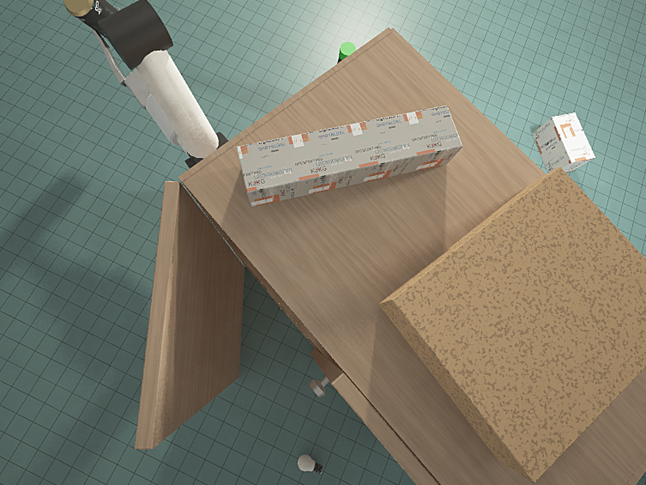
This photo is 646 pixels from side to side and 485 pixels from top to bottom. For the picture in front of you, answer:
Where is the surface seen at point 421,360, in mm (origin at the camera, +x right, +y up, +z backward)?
(86, -103, -311)

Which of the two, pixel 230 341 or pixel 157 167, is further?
pixel 157 167

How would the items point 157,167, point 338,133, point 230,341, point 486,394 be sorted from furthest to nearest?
point 157,167, point 230,341, point 338,133, point 486,394

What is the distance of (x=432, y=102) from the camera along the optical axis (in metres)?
0.379

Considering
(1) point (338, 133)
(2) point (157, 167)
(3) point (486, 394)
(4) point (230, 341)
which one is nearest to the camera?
(3) point (486, 394)

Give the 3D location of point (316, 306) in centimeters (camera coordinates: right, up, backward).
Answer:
(-0.6, -5.8, -31.7)

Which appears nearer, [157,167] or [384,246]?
[384,246]

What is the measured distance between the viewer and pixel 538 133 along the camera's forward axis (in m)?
0.900

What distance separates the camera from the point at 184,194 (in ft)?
1.148

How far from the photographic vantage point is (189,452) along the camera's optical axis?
68.3 centimetres

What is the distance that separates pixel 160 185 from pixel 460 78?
2.648ft

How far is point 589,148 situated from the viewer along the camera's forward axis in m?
0.835

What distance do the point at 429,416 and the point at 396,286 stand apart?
4.45 inches

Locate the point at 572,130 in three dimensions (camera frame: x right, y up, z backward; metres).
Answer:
(0.589, 0.265, -0.844)

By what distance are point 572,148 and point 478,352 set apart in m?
0.786

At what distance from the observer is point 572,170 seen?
2.937 ft

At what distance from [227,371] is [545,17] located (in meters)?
1.244

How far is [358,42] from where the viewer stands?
949mm

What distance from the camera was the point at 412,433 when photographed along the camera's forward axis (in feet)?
0.977

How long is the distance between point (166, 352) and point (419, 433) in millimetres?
227

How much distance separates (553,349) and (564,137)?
755 millimetres

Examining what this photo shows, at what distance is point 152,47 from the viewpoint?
0.466 metres
